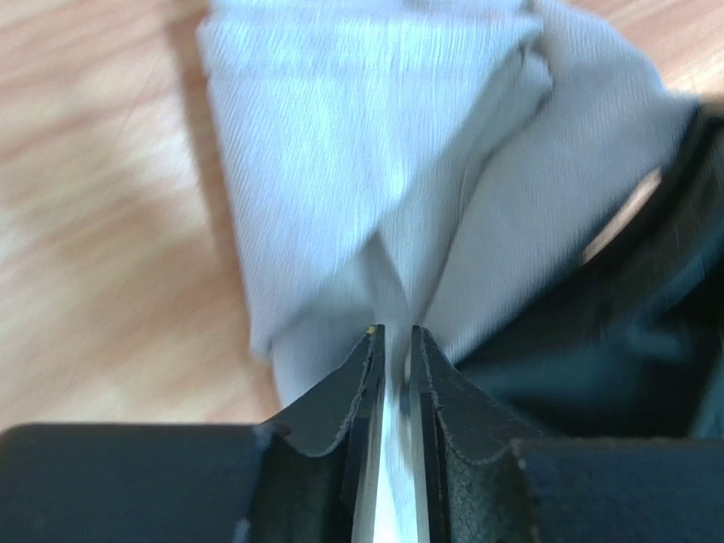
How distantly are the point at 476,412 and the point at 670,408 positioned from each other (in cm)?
5.1

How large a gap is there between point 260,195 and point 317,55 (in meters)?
0.038

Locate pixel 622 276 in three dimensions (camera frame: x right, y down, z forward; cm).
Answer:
(5.9, 0.1, 10.7)

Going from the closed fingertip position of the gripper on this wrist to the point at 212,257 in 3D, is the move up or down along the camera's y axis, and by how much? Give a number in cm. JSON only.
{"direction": "up", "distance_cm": 2.4}

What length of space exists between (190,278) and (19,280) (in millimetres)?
34

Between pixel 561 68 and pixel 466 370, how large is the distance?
90mm

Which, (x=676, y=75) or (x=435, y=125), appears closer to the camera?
(x=435, y=125)

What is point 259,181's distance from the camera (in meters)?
0.123

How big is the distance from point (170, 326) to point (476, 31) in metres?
0.115

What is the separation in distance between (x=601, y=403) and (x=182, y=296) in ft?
0.347

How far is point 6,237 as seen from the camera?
10.5 cm

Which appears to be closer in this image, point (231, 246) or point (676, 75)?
point (231, 246)

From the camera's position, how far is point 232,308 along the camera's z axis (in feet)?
0.444

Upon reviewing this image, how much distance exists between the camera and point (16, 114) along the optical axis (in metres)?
0.100

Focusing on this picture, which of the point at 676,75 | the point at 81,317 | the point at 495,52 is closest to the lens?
the point at 81,317

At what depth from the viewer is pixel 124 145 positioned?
0.111 metres

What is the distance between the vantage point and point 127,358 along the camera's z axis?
12.5 cm

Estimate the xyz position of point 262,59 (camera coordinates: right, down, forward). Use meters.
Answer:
(-0.023, -0.049, 0.117)

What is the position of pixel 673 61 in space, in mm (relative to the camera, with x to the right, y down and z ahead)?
(139, -94, 207)

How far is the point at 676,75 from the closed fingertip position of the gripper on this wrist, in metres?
0.183

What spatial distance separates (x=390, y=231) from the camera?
0.145 m

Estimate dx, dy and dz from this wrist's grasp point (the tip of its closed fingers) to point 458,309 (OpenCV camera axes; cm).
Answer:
(1.7, -0.9, -0.6)

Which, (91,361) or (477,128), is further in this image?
(477,128)

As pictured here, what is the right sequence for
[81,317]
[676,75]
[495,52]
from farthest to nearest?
[676,75] > [495,52] > [81,317]

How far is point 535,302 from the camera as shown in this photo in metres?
0.131

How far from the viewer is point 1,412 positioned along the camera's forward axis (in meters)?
0.114

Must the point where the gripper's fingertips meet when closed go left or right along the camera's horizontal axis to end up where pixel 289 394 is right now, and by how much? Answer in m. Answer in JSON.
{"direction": "left", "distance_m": 0.032}
